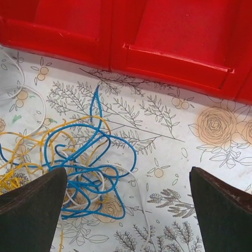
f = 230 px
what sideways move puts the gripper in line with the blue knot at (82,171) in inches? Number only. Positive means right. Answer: -1.9
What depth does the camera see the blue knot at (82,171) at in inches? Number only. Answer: 9.3
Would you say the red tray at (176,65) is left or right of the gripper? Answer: right
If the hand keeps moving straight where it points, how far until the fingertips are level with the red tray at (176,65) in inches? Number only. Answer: 4.0
